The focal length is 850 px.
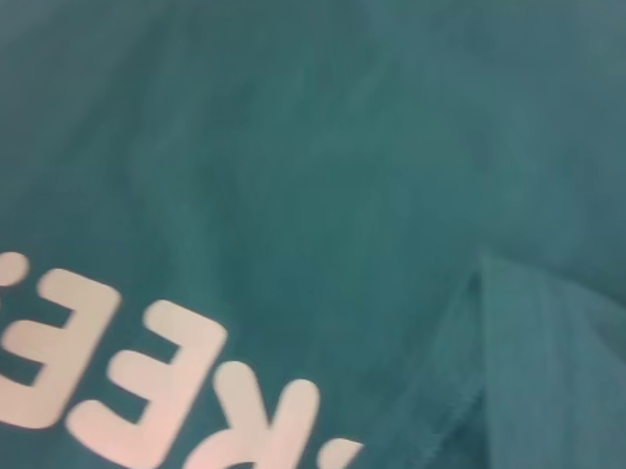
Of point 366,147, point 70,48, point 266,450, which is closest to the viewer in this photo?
point 266,450

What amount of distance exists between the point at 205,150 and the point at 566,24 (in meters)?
0.149

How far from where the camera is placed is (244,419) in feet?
0.884

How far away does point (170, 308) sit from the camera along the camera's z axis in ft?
0.958

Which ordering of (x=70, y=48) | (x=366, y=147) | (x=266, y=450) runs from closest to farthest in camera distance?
(x=266, y=450)
(x=366, y=147)
(x=70, y=48)

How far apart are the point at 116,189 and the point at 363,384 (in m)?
0.121

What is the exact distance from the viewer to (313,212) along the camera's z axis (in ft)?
0.999

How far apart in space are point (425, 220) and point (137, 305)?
10.4 centimetres

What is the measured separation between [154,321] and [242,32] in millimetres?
131

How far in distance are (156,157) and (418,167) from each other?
100 millimetres

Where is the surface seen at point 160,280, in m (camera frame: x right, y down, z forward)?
(-0.054, 0.016, 0.298)

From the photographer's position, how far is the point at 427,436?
260 millimetres

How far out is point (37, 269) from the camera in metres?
0.306

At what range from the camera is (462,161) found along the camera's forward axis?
0.308 m

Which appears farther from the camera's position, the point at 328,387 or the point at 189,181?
the point at 189,181

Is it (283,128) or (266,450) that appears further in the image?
(283,128)

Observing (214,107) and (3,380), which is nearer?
(3,380)

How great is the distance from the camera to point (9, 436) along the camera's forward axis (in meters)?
0.276

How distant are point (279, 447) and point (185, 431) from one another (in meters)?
0.031

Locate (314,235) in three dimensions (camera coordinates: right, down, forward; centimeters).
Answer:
(0.0, 0.0, 30.0)

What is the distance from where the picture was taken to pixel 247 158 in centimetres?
32.0

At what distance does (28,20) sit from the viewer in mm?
370

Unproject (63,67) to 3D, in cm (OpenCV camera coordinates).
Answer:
(-10.3, -6.9, 35.4)
